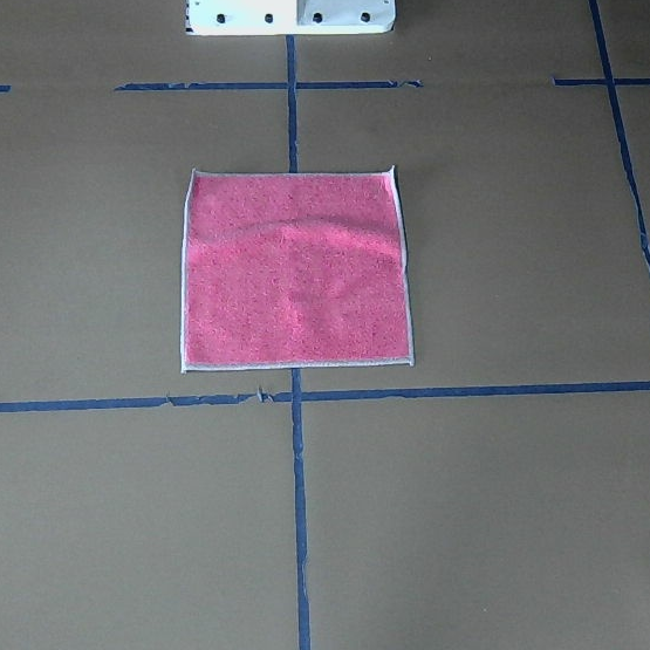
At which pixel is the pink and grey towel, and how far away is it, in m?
(280, 269), 0.888 m
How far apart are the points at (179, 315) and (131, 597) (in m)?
0.284
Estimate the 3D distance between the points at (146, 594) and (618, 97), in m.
0.787
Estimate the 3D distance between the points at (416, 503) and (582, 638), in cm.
19.5
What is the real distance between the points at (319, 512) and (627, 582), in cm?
30.2
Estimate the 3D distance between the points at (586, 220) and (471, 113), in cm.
19.5
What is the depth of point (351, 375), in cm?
84.5
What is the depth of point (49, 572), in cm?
75.4
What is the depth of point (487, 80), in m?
1.011
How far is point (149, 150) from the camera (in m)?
0.953
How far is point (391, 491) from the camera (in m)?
0.796
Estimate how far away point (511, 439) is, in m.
0.823
